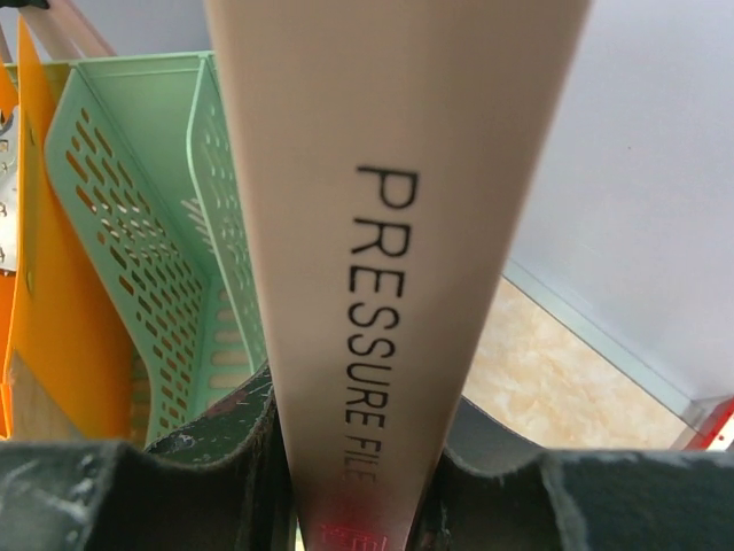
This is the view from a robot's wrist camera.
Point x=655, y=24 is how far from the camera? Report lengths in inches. 11.3
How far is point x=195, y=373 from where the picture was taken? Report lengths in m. 0.464
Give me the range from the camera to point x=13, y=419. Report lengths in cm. 16.6
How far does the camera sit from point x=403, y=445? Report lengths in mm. 77
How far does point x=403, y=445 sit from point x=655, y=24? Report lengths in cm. 31.7
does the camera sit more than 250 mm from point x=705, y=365 Yes
